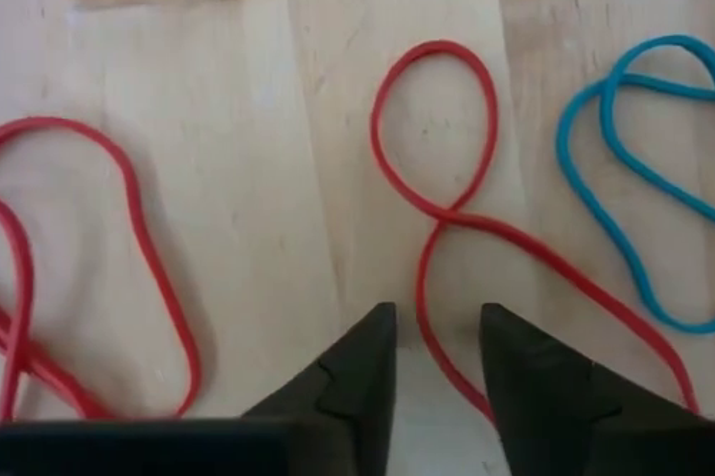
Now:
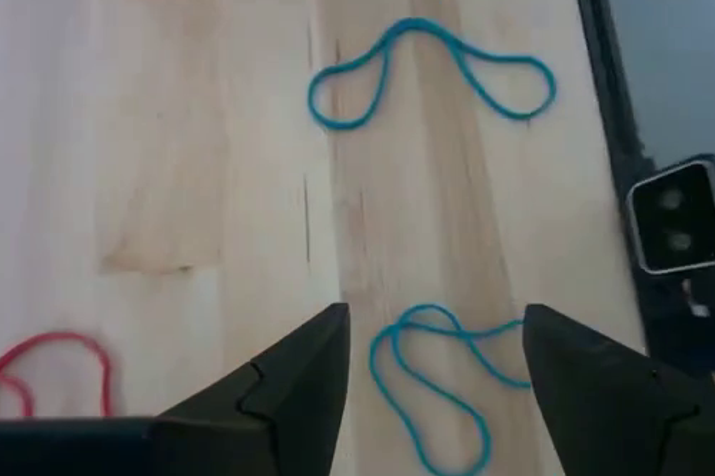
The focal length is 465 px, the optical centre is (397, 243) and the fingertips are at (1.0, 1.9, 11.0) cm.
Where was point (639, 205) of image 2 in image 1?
out of view
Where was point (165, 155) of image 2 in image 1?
out of view
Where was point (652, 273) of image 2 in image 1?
out of view
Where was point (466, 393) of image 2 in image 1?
out of view
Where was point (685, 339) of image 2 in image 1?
out of view
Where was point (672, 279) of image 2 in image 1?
out of view
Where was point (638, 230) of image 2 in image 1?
out of view
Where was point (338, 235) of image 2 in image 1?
out of view
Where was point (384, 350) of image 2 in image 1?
[584, 127]
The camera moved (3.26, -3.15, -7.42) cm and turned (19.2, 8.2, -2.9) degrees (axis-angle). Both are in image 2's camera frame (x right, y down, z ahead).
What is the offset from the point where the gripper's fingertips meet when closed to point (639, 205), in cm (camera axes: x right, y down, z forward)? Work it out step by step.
Same point in image 1: out of view, so can't triangulate
Estimated depth ≈ 21.0 cm
Right of the camera ≈ 11.1 cm
Down from the camera ≈ -1.7 cm
From the fingertips = (right, down, depth) - fingertips = (11.1, -1.7, 21.0) - (1.0, 1.9, 11.0) = (10.1, -3.6, 10.0) cm
If I closed now, would that point be between the fingertips? no
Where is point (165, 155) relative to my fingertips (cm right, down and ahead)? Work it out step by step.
Same point in image 1: out of view, so can't triangulate
Estimated depth ≈ 18.4 cm
Right of the camera = (x - centre x) × depth / focal length = (165 - 397) × 18.4 / 465 = -9.2 cm
Down from the camera = (y - centre y) × depth / focal length = (155 - 243) × 18.4 / 465 = -3.5 cm
From the fingertips = (right, down, depth) - fingertips = (-9.2, -3.5, 18.4) - (1.0, 1.9, 11.0) = (-10.2, -5.4, 7.4) cm
If I closed now, would that point be between the fingertips? no
